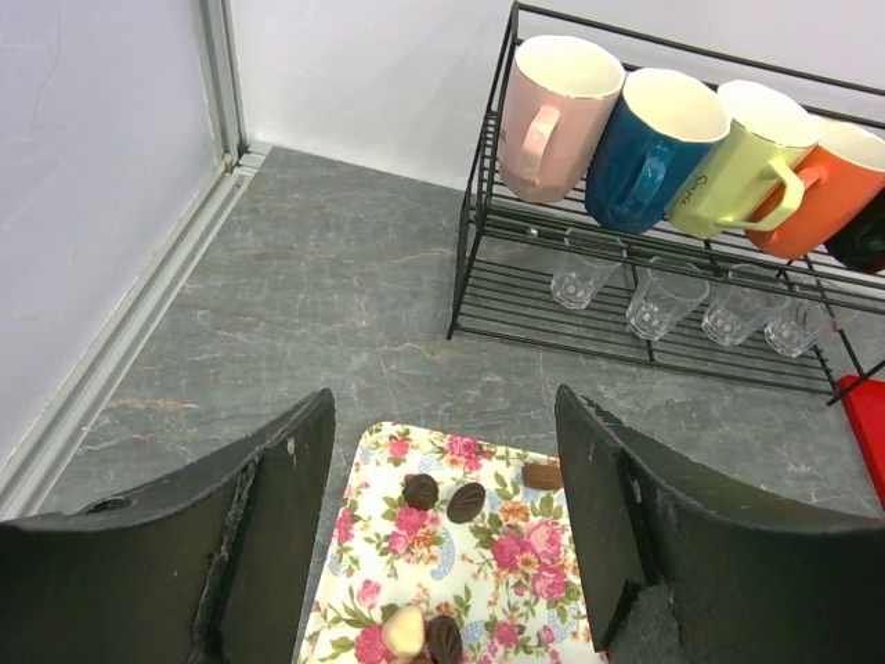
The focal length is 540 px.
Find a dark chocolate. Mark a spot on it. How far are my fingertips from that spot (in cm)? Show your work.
Where the fingertips would meet: pixel (444, 402), depth ~ 14.9 cm
Dark chocolate: pixel (468, 501), depth ~ 42.8 cm
Ahead = object depth - fingertip depth = 42.8 - 14.9 = 27.9 cm
Right of the fingertips ~ 1.6 cm
Down from the fingertips ~ 11.4 cm
Total distance = sqrt(ahead**2 + right**2 + down**2) = sqrt(27.9**2 + 1.6**2 + 11.4**2) = 30.2 cm
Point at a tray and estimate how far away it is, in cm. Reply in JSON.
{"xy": [499, 573], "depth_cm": 41.0}
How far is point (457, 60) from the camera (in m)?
0.59
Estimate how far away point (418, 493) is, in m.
0.42
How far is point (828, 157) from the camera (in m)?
0.41
